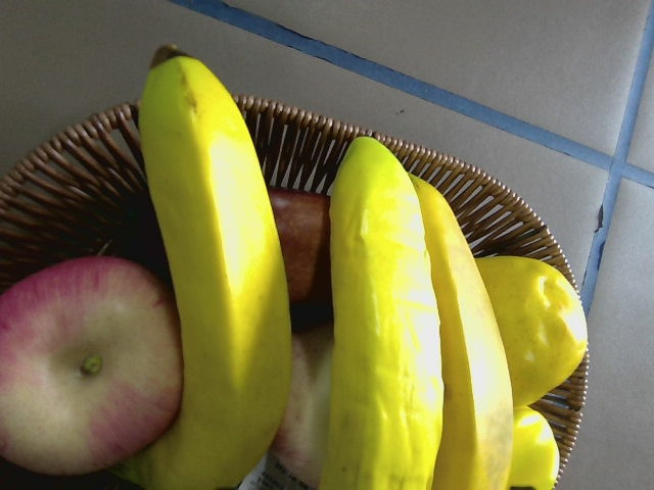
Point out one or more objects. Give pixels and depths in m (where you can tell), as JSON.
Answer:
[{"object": "bananas", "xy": [383, 338]}, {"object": "stubby yellow-green fruit", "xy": [531, 317], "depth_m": 0.205}]

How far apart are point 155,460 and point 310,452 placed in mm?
58

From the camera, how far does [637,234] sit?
320 millimetres

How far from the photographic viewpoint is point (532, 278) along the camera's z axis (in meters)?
0.215

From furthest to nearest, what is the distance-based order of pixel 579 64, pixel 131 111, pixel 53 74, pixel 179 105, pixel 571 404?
pixel 579 64, pixel 571 404, pixel 53 74, pixel 131 111, pixel 179 105

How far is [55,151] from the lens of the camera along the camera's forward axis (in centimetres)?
19.3

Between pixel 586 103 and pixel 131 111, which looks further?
pixel 586 103

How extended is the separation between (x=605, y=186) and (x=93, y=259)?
0.308m

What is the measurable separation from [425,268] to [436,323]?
2.0cm

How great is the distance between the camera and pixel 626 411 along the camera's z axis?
0.321m

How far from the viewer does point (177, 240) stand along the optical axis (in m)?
0.155

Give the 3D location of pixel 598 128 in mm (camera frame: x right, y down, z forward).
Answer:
(178, -76, 311)

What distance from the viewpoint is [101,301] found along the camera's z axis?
0.543 feet

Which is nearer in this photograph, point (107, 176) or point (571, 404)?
point (107, 176)

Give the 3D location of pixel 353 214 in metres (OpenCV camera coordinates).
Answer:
(0.009, -0.011, 0.176)

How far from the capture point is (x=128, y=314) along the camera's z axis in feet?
0.548

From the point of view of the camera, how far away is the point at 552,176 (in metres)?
0.303

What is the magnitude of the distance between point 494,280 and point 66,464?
0.596 feet
